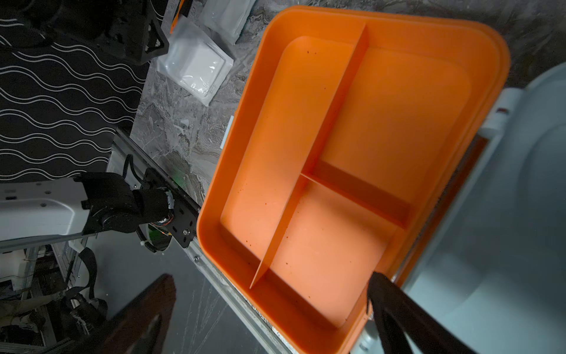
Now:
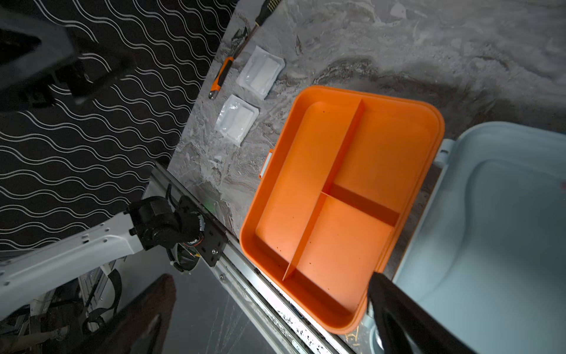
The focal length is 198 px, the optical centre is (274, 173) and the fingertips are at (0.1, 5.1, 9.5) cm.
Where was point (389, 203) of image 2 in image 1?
[399, 190]
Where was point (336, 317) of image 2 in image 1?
[317, 333]
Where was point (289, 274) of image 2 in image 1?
[259, 277]
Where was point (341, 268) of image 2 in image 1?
[327, 272]
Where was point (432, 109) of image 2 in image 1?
[490, 34]
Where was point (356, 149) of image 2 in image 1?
[354, 109]
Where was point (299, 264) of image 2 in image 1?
[272, 263]
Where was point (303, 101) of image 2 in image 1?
[276, 36]
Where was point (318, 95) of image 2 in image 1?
[299, 24]
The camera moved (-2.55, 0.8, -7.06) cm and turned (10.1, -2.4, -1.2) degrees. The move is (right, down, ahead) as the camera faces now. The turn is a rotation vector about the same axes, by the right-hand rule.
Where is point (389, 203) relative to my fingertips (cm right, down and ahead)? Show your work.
Match in image 1: (399, 190)
Lens distortion: small
With the camera's turn undone = (399, 190) rotated by (-10.1, 2.4, 1.2) degrees = (415, 230)
Parallax in y = 230 − 203 = 27 px
Pixels from centre = 230 − 173 = 57 px
Depth = (focal length × move down − pixels from centre × move ahead) / parallax = (198 × 0.8 − 57 × (-7.06)) / 27 = (158.4 − (-402.42)) / 27 = 560.82 / 27 = 20.8 cm
Right of the camera ≈ 12.2 cm
Down from the camera ≈ 3.0 cm
From the fingertips = (right, down, depth) − fingertips = (12.2, 3.0, 20.8) − (0.1, 5.1, 9.5) = (12.1, -2.1, 11.3) cm
Would closing now pinch that exact spot? no
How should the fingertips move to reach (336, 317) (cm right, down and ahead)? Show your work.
Match in image 1: (317, 333)
Lens distortion: small
With the camera's turn undone = (317, 333) rotated by (-10.1, 2.4, 1.2) degrees = (330, 405)
Parallax in y = 405 − 317 = 88 px
Pixels from centre = 405 − 173 = 232 px
Depth = (focal length × move down − pixels from centre × move ahead) / parallax = (198 × 0.8 − 232 × (-7.06)) / 88 = (158.4 − (-1637.92)) / 88 = 1796.32 / 88 = 20.4 cm
Right of the camera ≈ 6.4 cm
Down from the camera ≈ 13.8 cm
From the fingertips = (right, down, depth) − fingertips = (6.4, 13.8, 20.4) − (0.1, 5.1, 9.5) = (6.3, 8.7, 10.9) cm
Would closing now pinch that exact spot? no
